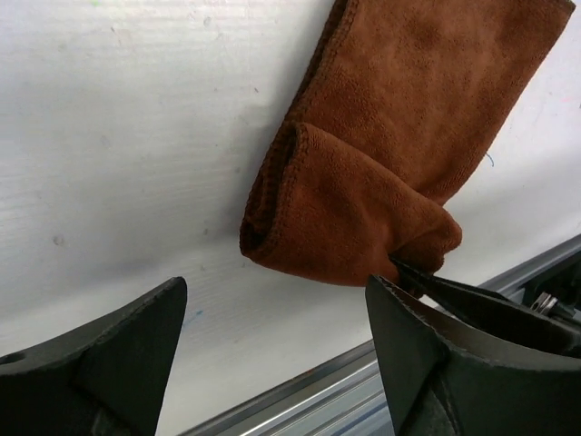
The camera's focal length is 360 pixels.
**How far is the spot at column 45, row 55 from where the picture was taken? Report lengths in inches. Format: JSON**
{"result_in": 5.1}

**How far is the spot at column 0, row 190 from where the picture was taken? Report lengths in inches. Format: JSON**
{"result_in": 5.3}

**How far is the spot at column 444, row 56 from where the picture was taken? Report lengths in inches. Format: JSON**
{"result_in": 8.2}

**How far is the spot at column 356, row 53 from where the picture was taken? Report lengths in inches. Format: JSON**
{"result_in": 6.9}

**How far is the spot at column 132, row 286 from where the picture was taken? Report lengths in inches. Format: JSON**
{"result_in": 6.9}

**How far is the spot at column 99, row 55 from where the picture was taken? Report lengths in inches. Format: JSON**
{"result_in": 5.4}

